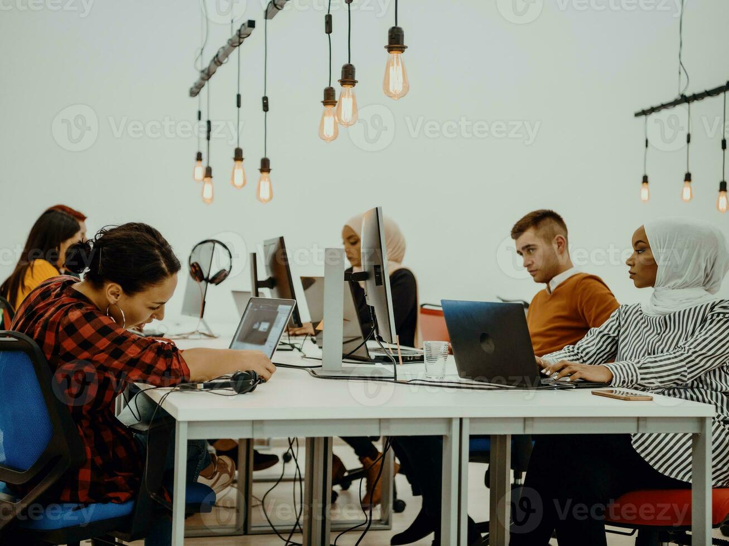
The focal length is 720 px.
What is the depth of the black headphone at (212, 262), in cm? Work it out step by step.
Opposite edges: (210, 238), (210, 284)
Physical size parallel to the image plane ~ 24.4 cm
Size in pixels = 284 - 238 = 46 px
Distance = focal length * physical size / size in pixels = 720 * 24.4 / 46 = 381.9 cm
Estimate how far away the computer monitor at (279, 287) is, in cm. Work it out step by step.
Opposite edges: (269, 238), (289, 327)
Physical size parallel to the image plane ~ 37.2 cm
Size in pixels = sqrt((289 - 269)**2 + (327 - 238)**2) = 91 px
Distance = focal length * physical size / size in pixels = 720 * 37.2 / 91 = 294.3 cm
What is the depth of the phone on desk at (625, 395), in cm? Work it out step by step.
Opposite edges: (592, 390), (652, 400)
Physical size parallel to the image plane ~ 14.6 cm
Size in pixels = sqrt((652 - 592)**2 + (400 - 390)**2) = 61 px
Distance = focal length * physical size / size in pixels = 720 * 14.6 / 61 = 172.3 cm
